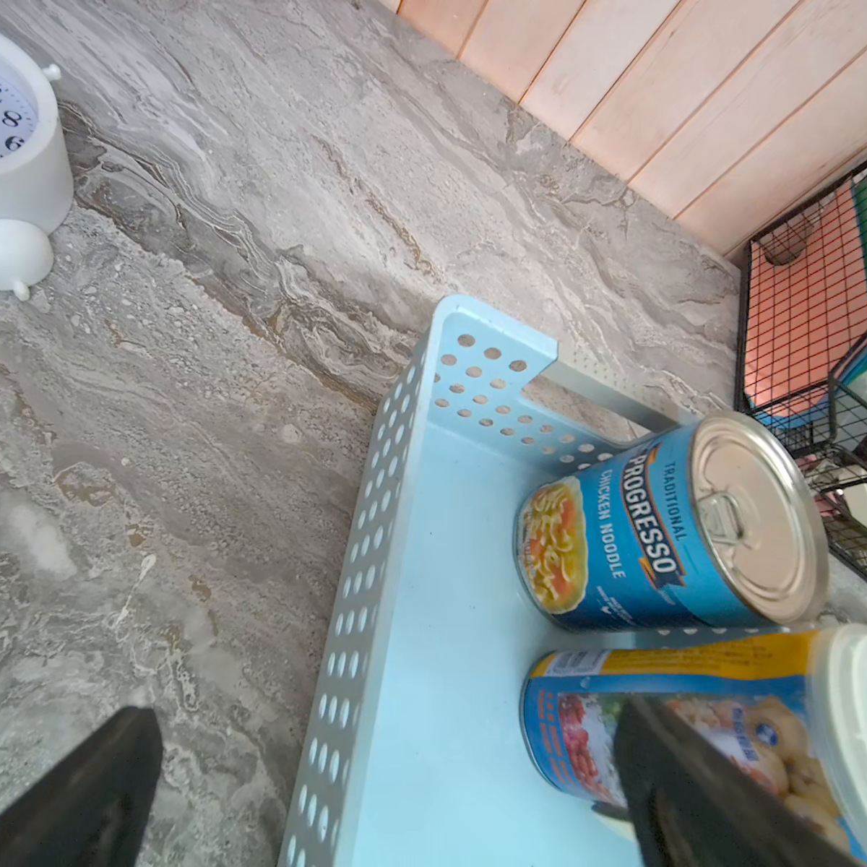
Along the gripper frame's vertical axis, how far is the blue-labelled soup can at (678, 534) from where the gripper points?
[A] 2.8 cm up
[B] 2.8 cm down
[B]

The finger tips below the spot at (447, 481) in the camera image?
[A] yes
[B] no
[A]

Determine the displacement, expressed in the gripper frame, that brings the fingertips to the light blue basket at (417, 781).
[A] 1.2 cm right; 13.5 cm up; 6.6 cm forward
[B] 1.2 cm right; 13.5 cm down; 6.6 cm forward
[B]

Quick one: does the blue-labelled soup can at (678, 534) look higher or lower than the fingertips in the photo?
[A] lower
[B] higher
[B]

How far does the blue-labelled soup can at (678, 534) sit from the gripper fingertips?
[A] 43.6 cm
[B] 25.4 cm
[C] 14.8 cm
[C]

